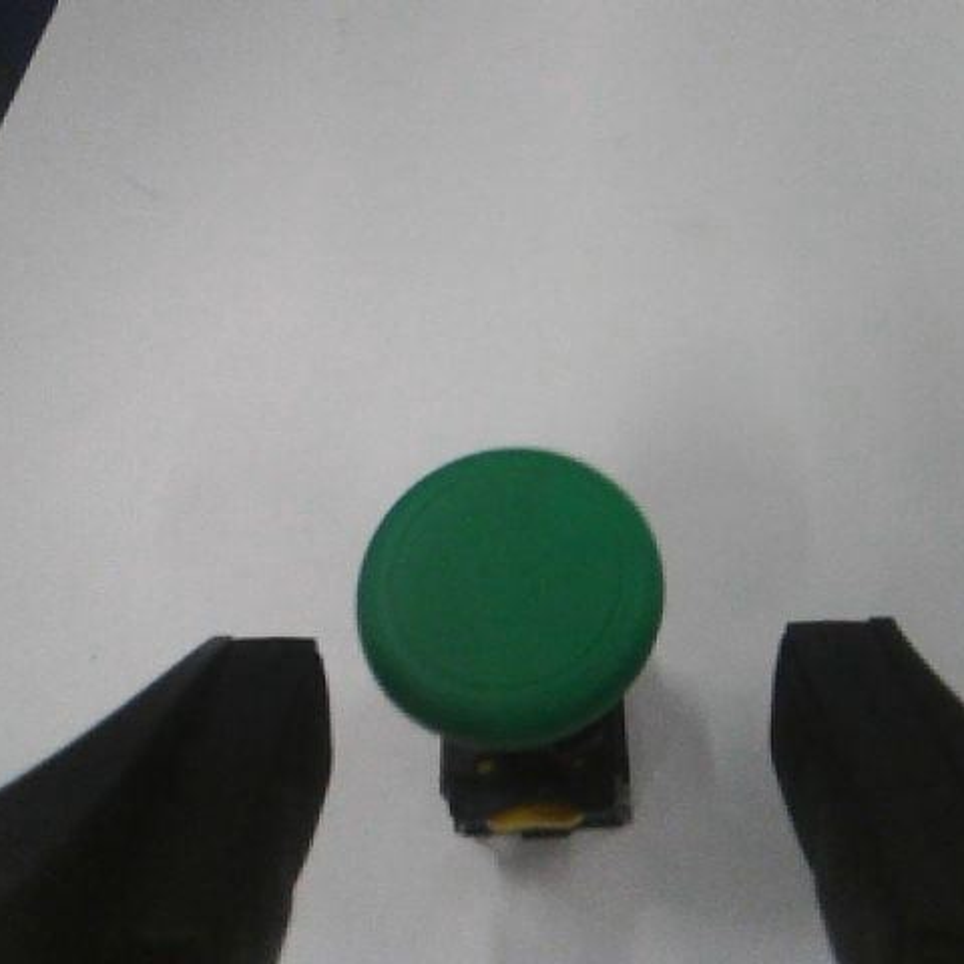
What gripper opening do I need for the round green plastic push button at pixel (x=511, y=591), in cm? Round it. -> 4 cm
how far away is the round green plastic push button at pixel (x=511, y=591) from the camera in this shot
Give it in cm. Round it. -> 13 cm
